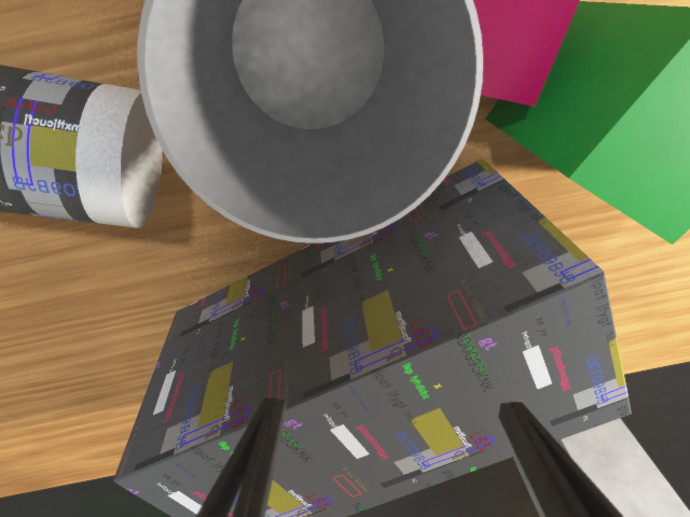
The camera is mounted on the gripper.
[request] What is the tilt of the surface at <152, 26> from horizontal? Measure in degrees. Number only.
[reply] 87
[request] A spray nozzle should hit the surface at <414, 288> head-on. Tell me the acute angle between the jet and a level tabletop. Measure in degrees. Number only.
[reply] 0
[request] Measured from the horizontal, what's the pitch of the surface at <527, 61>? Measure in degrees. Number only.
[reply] 0
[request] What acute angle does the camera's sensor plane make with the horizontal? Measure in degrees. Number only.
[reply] 33
